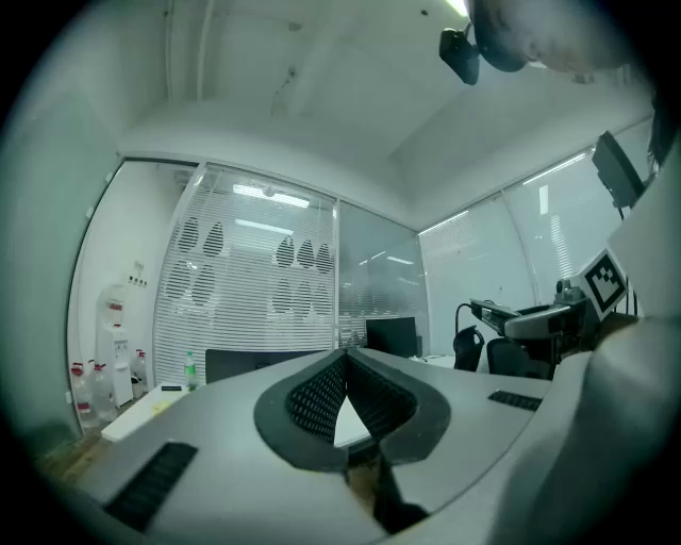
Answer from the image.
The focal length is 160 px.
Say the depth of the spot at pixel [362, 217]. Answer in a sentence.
I'd say 162 cm.
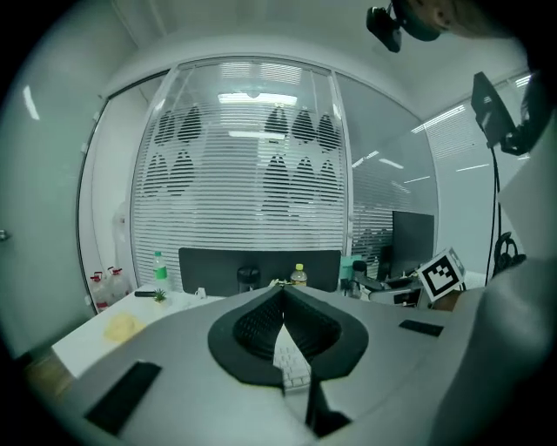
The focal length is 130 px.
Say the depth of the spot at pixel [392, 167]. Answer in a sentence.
I'd say 74 cm.
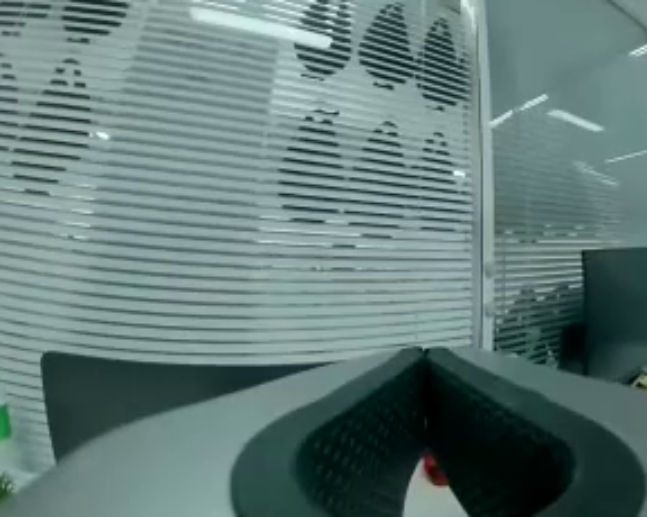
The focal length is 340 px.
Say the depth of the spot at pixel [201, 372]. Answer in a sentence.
I'd say 58 cm.
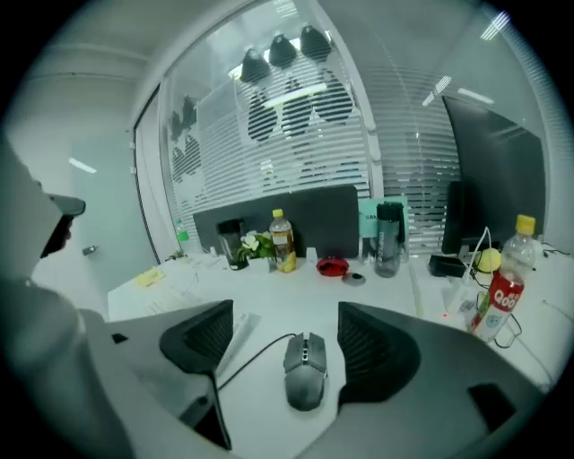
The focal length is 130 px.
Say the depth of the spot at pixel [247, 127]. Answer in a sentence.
I'd say 51 cm.
